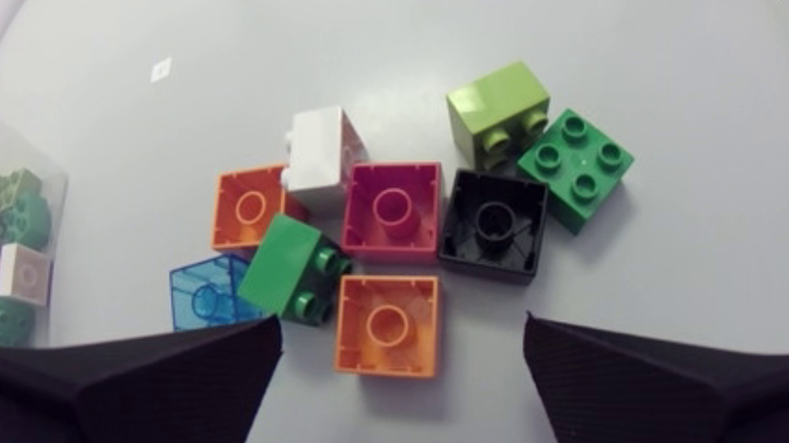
1. What's the depth to the lime green duplo brick seen at (x=499, y=107)?
[A] 0.032 m [B] 0.052 m [C] 0.135 m [D] 0.084 m
C
2. distance from camera to the orange brick seen at (x=387, y=326)?
[A] 0.063 m [B] 0.134 m
B
3. What does the orange brick seen at (x=387, y=326) measure across?
[A] 0.020 m [B] 0.032 m
B
